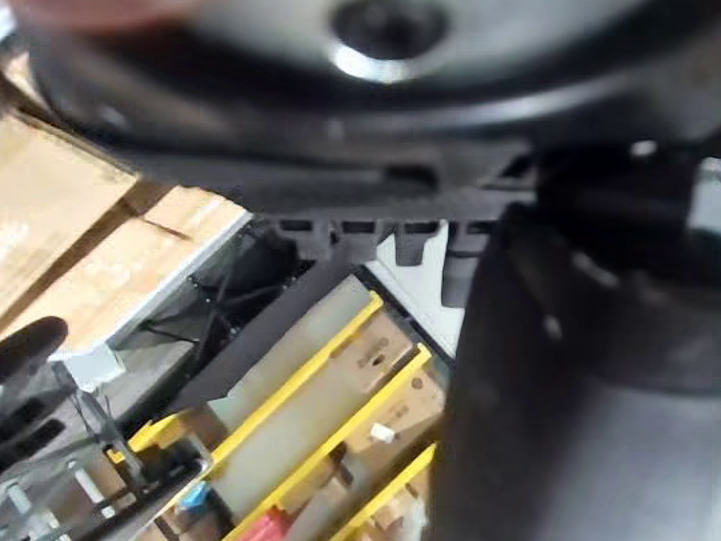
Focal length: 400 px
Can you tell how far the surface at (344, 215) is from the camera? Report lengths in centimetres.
Maybe 7.6 centimetres.
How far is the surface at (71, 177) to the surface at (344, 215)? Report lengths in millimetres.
That's roughly 404 millimetres.
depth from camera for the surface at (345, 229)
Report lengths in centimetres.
The depth is 10.6 centimetres.
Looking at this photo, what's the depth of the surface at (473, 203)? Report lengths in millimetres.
Approximately 67 millimetres.
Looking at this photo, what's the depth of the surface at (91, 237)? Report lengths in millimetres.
Close to 447 millimetres.
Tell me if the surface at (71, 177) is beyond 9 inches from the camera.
yes
